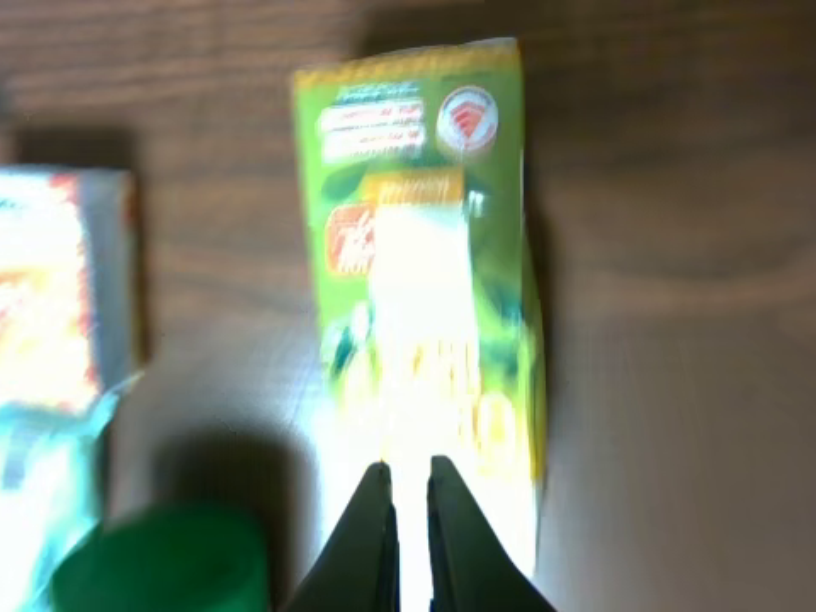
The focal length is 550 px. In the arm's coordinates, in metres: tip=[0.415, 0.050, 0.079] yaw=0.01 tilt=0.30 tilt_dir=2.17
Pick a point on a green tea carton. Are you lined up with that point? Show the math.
Green tea carton: pixel (412, 113)
Spot straight below the gripper: (430, 406)
Offset right in the image ≈ -0.006 m
Offset up in the image ≈ 0.073 m
Image right, in the arm's axes = (cos(yaw), sin(yaw)) = (cos(0.01), sin(0.01)) = (1.000, 0.010)
Image up, in the arm's axes = (-sin(yaw), cos(yaw)) = (-0.010, 1.000)
Move = offset right × image right + offset up × image up = -0.006 × (1.000, 0.010) + 0.073 × (-0.010, 1.000) = (-0.007, 0.073) m
Goal = tip + move = (0.415, 0.050) + (-0.007, 0.073) = (0.408, 0.123) m
Length of the move = √((-0.007)² + 0.073²) = 0.073 m
Lined up (within 0.02 m)? 0.073 ≥ 0.02, so no
